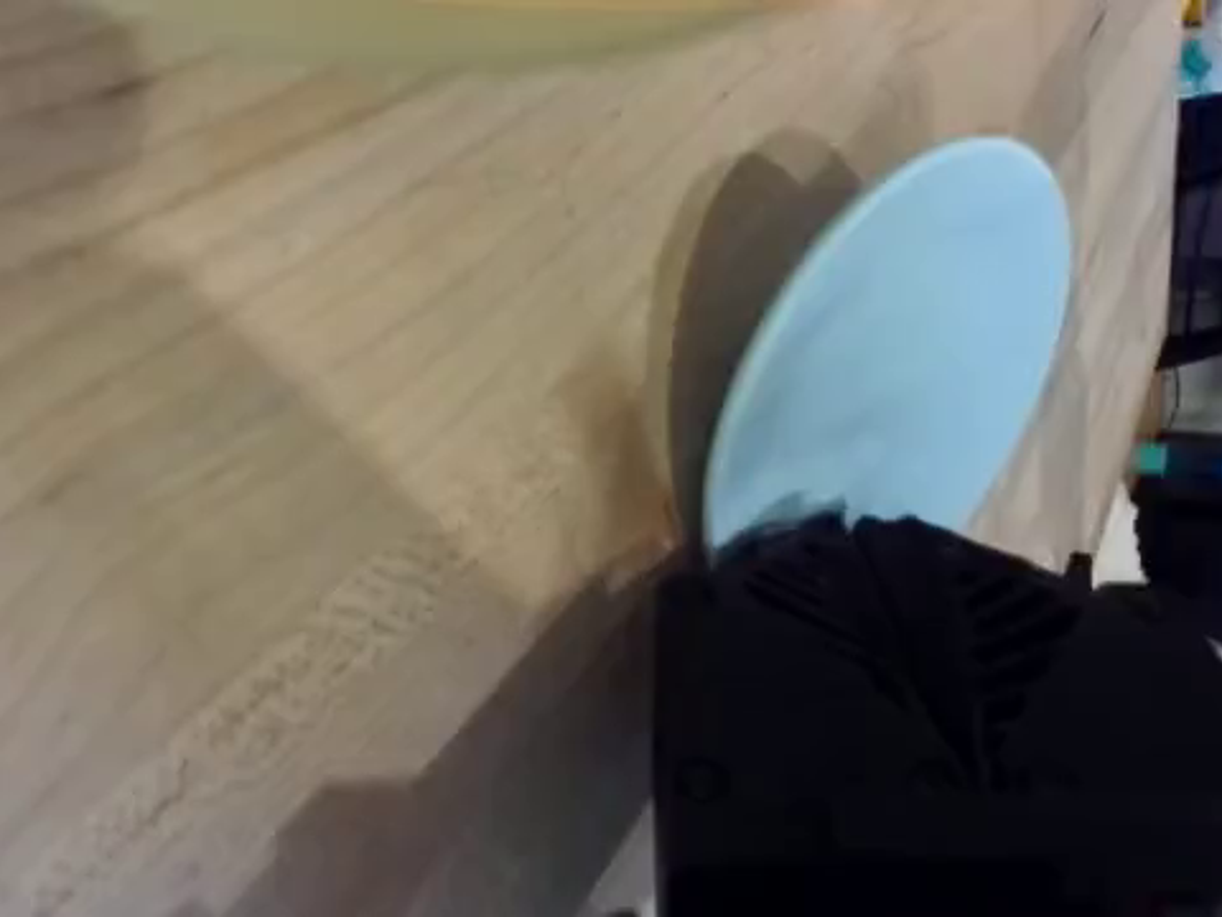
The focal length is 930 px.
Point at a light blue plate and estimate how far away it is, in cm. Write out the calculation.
Position in the image: (899, 357)
Endpoints: (826, 509), (1010, 140)
Size in the image = √((1010 − 826)² + (509 − 140)²) = 412 px
Real size ≈ 7.9 cm
Depth = focal length × real size ÷ size in the image = 930 × 7.9 ÷ 412 = 17.8 cm
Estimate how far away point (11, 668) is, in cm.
8.3
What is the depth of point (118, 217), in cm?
8.7
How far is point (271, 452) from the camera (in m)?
0.10
